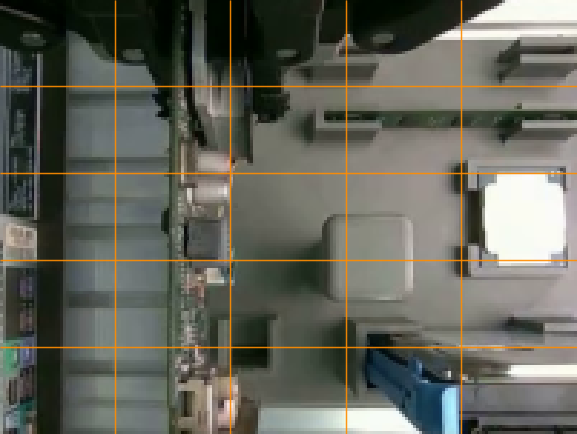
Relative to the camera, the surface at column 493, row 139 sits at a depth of 0.34 m.
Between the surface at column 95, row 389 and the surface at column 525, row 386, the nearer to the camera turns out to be the surface at column 525, row 386.
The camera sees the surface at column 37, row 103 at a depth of 0.32 m.
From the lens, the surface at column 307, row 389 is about 0.32 m away.
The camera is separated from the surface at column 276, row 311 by 0.32 m.
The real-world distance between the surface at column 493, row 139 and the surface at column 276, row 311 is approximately 0.16 m.
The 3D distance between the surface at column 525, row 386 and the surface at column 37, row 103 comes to 0.28 m.
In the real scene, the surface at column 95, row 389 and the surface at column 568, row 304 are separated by 0.27 m, point to point.
